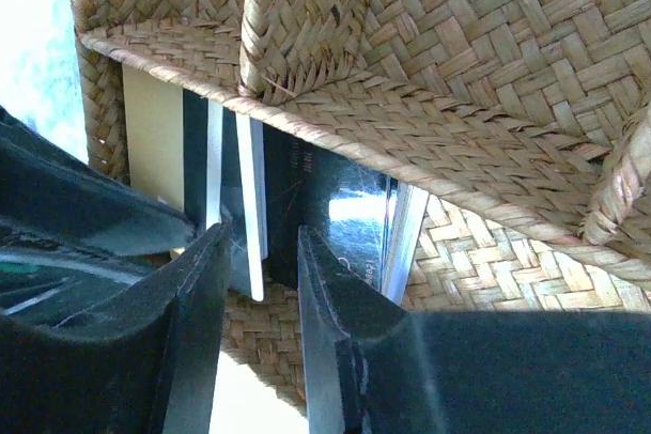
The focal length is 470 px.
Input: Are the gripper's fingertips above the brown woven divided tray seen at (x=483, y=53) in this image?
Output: no
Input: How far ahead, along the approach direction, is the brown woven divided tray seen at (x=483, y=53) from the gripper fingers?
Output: 3.6 centimeters
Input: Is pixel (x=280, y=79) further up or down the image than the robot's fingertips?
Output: up
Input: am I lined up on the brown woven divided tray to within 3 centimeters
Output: no
